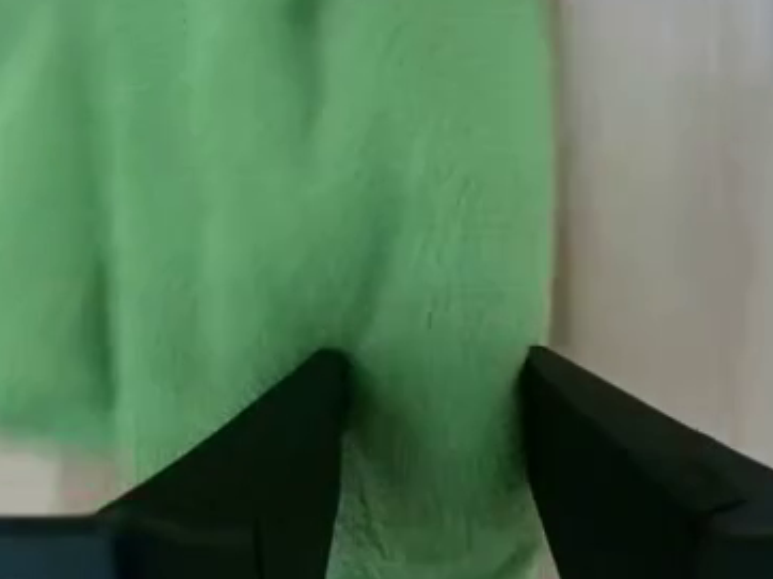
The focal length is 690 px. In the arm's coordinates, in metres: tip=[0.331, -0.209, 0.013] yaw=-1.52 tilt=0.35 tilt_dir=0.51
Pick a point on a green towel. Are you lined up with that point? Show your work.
Green towel: pixel (438, 404)
Where the gripper would land: (424, 380)
Gap right in the picture ~ 0.003 m
Gap up in the picture ~ -0.002 m
Picture right, in the arm's axes = (cos(yaw), sin(yaw)) = (cos(-1.52), sin(-1.52)) = (0.051, -0.999)
Picture up, in the arm's axes = (-sin(yaw), cos(yaw)) = (0.999, 0.051)
Move = gap right * picture right + gap up * picture up = 0.003 * (0.051, -0.999) + (-0.002) * (0.999, 0.051) = (-0.002, -0.003) m
New position = tip + move = (0.331, -0.209) + (-0.002, -0.003) = (0.329, -0.212) m
Distance to move = sqrt((-0.002)**2 + (-0.003)**2) = 0.004 m
Lined up (within 0.02 m)? 0.004 < 0.02, so yes
